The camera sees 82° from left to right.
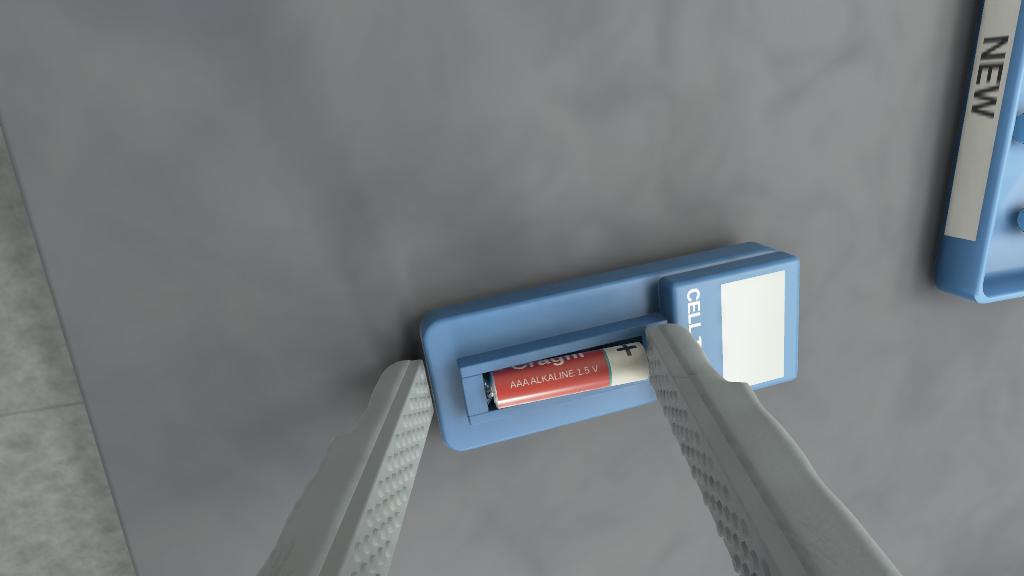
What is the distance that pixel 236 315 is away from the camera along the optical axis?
155 mm

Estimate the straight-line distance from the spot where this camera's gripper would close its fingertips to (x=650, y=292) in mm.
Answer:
40

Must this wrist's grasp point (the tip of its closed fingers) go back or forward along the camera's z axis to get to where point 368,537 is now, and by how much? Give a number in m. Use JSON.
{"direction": "back", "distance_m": 0.064}

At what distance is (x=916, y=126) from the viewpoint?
19.9 centimetres

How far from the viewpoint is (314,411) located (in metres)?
0.168

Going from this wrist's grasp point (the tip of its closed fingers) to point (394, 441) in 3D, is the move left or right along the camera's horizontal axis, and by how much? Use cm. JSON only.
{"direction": "left", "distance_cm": 3.2}

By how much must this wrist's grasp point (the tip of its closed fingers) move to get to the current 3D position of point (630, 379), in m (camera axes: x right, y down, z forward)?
(0.026, 0.002, -0.004)

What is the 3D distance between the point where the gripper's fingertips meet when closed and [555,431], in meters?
0.036

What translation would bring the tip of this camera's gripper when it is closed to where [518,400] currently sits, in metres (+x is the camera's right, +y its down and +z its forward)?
(-0.005, 0.007, -0.008)

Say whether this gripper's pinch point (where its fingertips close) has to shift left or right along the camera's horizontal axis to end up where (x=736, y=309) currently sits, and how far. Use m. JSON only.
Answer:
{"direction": "right", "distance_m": 0.057}

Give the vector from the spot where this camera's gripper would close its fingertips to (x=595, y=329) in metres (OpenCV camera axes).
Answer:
(0.017, -0.011, 0.001)

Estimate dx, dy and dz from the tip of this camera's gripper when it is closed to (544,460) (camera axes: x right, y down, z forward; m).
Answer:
(0.004, 0.034, 0.028)

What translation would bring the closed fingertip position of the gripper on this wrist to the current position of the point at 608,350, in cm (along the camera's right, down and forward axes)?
(2.0, -0.6, -0.3)

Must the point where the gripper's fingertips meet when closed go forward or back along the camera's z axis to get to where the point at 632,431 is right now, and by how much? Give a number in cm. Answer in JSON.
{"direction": "forward", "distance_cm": 3.5}

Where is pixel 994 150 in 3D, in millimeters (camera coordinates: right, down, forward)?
(156, -45, 192)

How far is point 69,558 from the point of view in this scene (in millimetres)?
880

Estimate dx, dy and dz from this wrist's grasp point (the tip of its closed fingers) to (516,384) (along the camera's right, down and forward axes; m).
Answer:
(-0.006, 0.003, -0.009)

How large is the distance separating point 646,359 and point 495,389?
0.042 meters
